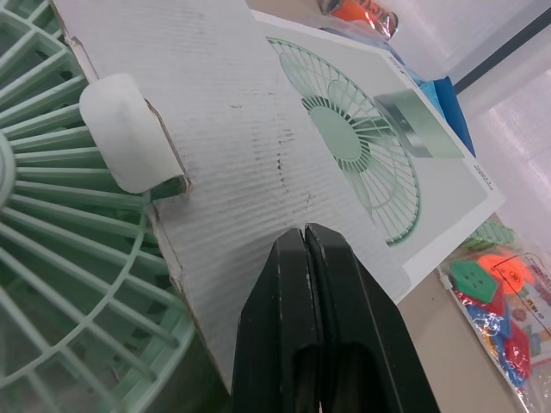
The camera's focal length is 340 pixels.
So how far away from us is the fan grille at <52, 258> in this picture?
[A] 4.7cm [B] 7.8cm [C] 2.9cm
[B] 7.8cm
Where along the depth axis is pixel <355, 123>, counting from the camera?
[A] 5.9cm [B] 10.0cm [C] 17.2cm
[C] 17.2cm
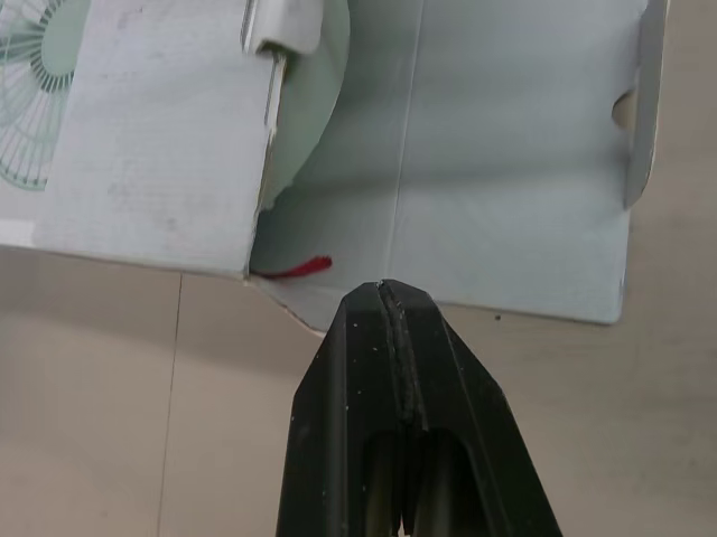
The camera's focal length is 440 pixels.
So how far away from us is the box at <158, 144> in this picture?
[A] 7.8cm [B] 11.7cm
[B] 11.7cm
Where along the depth axis is the red strip at <292, 271>, counting from the camera?
[A] 27.4cm [B] 18.8cm
[B] 18.8cm
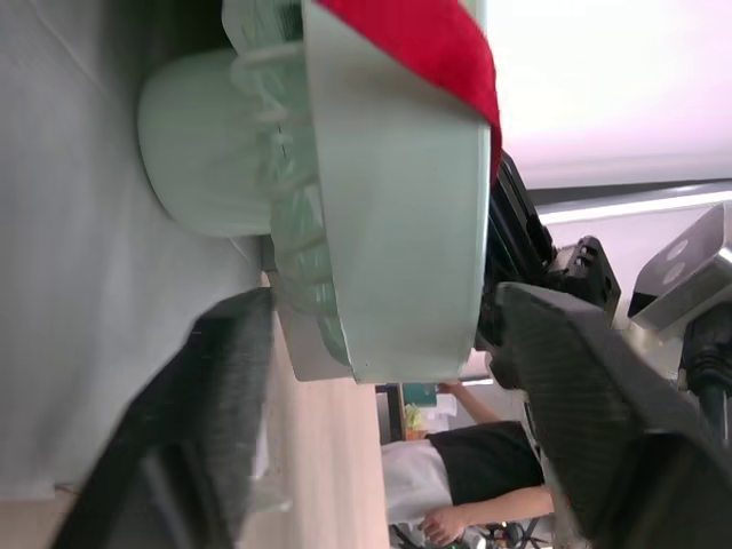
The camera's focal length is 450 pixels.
So how far away from us is pixel <414, 76> in this picture?
[A] 24.9cm [B] 6.5cm [C] 3.3cm [D] 12.7cm
[B] 6.5cm
Where along the depth axis is pixel <84, 320>, counting from the camera?
[A] 14.9cm [B] 26.7cm [C] 8.3cm [D] 47.8cm
[C] 8.3cm
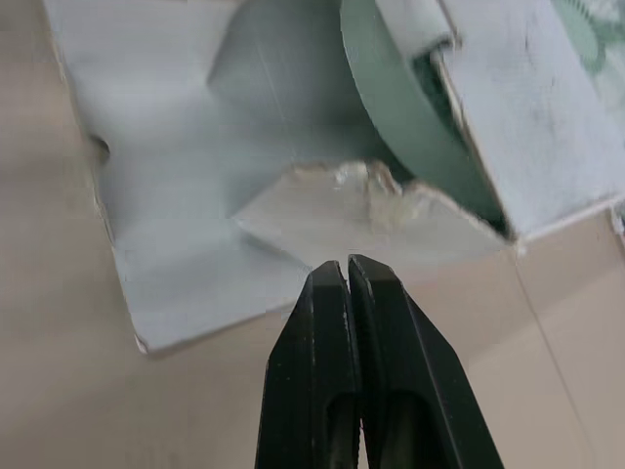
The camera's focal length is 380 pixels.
So how far away from us is pixel <174, 301> in this picture?
[A] 12.9cm [B] 19.8cm
[A] 12.9cm
Where along the depth axis is pixel <160, 430>, counting from the camera?
[A] 6.1cm [B] 43.7cm [C] 22.7cm [D] 11.8cm
[D] 11.8cm
